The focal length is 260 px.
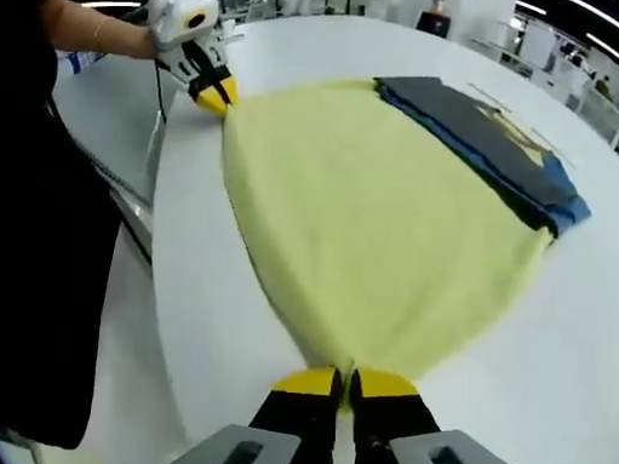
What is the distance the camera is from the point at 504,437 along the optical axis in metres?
0.075

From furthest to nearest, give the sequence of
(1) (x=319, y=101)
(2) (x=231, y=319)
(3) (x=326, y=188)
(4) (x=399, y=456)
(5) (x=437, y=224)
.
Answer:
(1) (x=319, y=101)
(3) (x=326, y=188)
(5) (x=437, y=224)
(2) (x=231, y=319)
(4) (x=399, y=456)

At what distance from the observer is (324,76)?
356 mm

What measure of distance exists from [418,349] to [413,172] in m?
0.148

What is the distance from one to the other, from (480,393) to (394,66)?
1.757ft

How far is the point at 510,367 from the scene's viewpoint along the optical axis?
100 mm

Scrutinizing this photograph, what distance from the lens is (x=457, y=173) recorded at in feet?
0.659

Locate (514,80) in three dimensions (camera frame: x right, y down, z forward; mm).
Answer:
(611, -493, 501)

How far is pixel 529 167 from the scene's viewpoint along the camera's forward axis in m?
0.211

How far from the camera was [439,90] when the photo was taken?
1.036 feet

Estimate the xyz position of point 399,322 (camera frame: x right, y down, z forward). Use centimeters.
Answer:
(4.7, 4.8, 12.4)

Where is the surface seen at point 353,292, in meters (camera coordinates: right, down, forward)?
(0.024, 0.034, 0.141)

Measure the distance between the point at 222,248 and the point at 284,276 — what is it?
0.053m

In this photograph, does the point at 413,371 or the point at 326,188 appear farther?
the point at 326,188

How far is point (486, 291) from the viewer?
0.415 feet

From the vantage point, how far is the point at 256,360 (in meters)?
0.126

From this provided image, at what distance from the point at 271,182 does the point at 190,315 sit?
4.58 inches

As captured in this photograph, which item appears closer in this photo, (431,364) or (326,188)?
(431,364)

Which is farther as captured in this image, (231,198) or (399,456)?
(231,198)

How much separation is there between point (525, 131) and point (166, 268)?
499 millimetres

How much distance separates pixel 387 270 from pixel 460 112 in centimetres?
27.2

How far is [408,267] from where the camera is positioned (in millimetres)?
146

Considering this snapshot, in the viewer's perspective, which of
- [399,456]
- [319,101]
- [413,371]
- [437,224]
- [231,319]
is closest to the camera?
[399,456]
